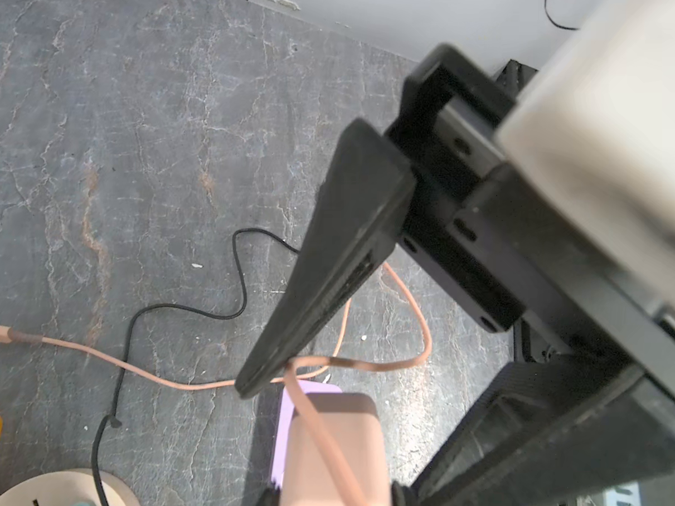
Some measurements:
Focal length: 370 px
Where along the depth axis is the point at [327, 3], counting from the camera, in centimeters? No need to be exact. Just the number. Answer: 54
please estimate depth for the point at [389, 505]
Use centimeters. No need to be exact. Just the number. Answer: 8
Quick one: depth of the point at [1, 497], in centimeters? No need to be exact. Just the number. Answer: 22
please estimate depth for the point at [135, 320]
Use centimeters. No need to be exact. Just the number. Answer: 31
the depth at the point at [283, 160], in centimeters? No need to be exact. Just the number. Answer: 41
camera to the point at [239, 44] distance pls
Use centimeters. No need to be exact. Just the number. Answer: 46
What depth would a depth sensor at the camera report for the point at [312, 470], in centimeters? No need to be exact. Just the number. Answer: 8
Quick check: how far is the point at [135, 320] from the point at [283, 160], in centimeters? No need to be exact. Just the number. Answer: 21
